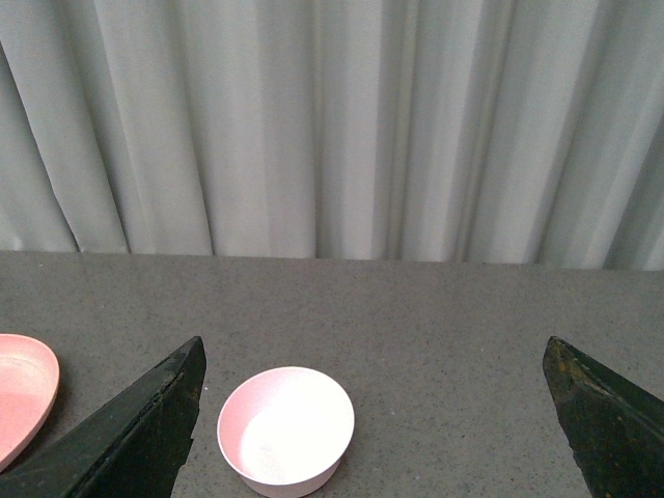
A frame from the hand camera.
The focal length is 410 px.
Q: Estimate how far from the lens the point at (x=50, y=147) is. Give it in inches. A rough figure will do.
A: 23 inches
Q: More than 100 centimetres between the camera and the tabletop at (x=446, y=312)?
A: no
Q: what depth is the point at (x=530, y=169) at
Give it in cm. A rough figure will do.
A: 63 centimetres
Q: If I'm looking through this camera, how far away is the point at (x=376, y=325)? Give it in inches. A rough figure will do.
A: 22 inches
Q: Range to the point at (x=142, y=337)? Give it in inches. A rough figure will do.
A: 21 inches
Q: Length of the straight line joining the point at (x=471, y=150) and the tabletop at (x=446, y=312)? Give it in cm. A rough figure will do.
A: 25 centimetres
